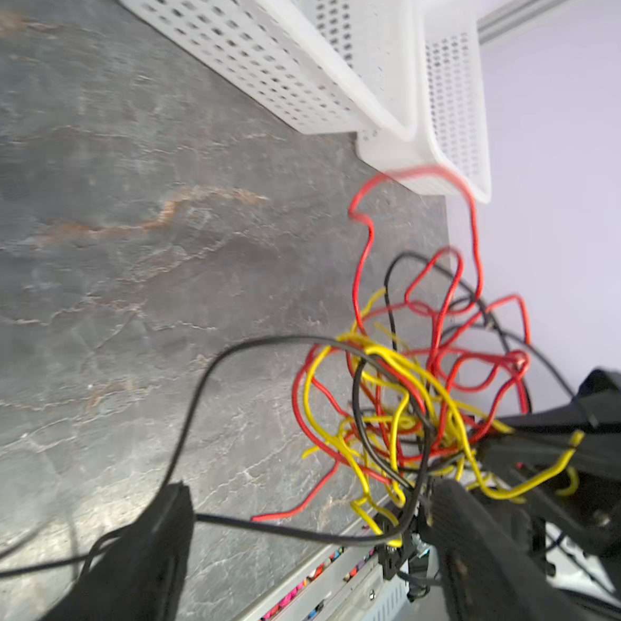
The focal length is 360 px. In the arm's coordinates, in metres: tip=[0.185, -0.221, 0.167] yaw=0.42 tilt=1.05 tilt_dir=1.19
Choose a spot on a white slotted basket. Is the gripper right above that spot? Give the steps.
White slotted basket: at (315, 51)
Spot straight below the gripper: (74, 440)
Gap right in the picture ~ 0.060 m
Gap up in the picture ~ 0.199 m
Picture right, in the arm's axes = (cos(yaw), sin(yaw)) = (cos(0.42), sin(0.42)) = (0.913, 0.408)
Picture up, in the arm's axes = (-sin(yaw), cos(yaw)) = (-0.408, 0.913)
Move = gap right * picture right + gap up * picture up = 0.060 * (0.913, 0.408) + 0.199 * (-0.408, 0.913) = (-0.026, 0.206) m
Target = tip + move = (0.185, -0.221) + (-0.026, 0.206) = (0.159, -0.015) m
Length of the move = sqrt((-0.026)**2 + 0.206**2) = 0.208 m
Lined up (within 0.02 m)? 0.208 >= 0.02, so no
